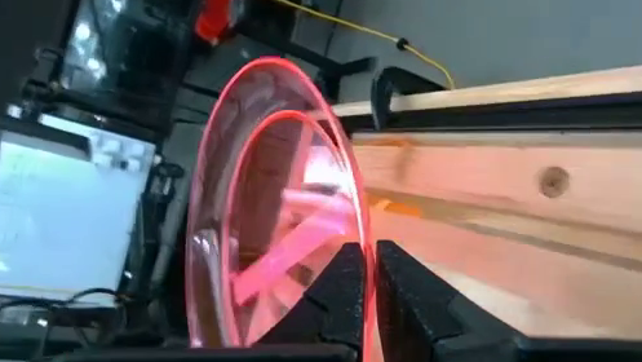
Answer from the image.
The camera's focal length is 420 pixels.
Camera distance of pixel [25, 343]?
3.13 metres
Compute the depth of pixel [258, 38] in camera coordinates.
2.50 metres
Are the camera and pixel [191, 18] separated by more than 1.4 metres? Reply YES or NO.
YES
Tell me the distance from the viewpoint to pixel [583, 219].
0.28 metres
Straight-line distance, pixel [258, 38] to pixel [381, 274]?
2.59 metres
